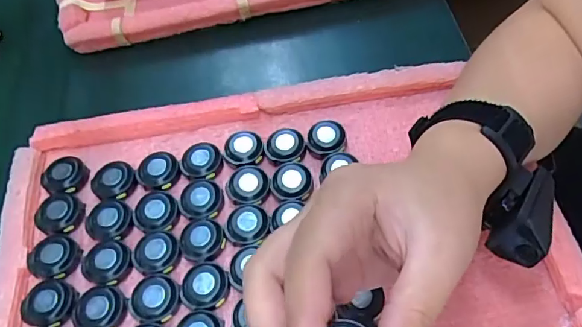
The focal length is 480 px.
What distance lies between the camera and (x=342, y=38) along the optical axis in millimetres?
451

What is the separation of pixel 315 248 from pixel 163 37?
343mm

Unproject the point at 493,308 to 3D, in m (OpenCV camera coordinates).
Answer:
(0.128, 0.091, 0.299)

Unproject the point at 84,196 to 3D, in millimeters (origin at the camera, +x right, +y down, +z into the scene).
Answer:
(-151, 24, 368)

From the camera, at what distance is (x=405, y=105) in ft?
1.263

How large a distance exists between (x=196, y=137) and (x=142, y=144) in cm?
4.5

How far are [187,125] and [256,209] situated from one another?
9.8 cm

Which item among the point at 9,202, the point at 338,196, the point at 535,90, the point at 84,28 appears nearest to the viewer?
the point at 338,196

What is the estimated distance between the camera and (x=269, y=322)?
0.595 feet

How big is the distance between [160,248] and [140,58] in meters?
0.209

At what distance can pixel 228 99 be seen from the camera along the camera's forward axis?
38.5 cm

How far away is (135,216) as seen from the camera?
0.346m

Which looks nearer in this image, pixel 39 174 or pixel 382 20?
pixel 39 174

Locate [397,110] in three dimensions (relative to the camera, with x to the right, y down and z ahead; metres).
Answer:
(0.086, -0.043, 0.383)

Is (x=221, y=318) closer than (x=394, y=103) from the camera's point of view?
Yes

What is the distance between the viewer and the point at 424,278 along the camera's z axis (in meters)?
0.188

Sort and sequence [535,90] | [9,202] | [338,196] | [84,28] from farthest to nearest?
[84,28], [9,202], [535,90], [338,196]

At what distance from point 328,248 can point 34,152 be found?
293mm

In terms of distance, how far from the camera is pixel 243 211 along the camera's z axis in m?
0.338

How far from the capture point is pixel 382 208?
7.78 inches

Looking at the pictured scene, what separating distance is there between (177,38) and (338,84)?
0.575 feet

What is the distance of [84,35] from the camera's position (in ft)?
1.438

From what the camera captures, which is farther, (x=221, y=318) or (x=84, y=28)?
(x=84, y=28)
